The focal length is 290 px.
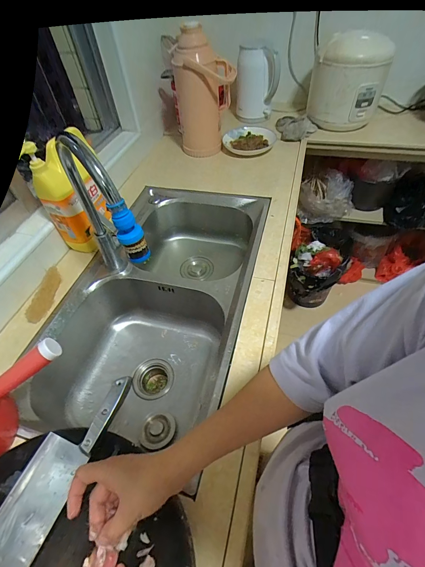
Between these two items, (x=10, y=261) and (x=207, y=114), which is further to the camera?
(x=207, y=114)

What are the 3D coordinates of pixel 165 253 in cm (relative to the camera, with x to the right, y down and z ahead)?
(-16.5, -10.8, 101.8)

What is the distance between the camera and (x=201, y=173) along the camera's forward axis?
1.04 m

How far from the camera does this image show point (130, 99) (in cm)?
100.8

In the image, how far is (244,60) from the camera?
48.00 inches

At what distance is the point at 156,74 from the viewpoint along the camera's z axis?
3.709ft

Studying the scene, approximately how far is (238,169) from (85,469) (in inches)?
37.94

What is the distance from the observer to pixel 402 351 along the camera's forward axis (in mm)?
217

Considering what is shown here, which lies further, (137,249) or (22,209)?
(22,209)

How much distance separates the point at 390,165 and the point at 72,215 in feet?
3.80

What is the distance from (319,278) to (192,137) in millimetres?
802

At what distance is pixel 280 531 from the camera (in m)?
0.29

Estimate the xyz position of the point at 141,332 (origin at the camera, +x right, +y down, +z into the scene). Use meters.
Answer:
(-0.204, 0.140, 0.827)

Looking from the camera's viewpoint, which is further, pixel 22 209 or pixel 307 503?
pixel 22 209

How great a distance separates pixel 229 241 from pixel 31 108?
0.89 m

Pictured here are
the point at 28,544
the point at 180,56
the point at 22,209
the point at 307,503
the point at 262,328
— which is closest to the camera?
the point at 307,503

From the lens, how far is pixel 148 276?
75.7 cm

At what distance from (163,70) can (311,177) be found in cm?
76.3

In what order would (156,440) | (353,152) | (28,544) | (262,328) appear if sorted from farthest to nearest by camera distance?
(353,152), (156,440), (262,328), (28,544)

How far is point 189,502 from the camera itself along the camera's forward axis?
0.42 metres

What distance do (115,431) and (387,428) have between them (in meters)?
0.65

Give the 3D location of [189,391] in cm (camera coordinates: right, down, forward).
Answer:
(-5.8, 27.4, 73.0)

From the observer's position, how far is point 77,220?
2.337ft
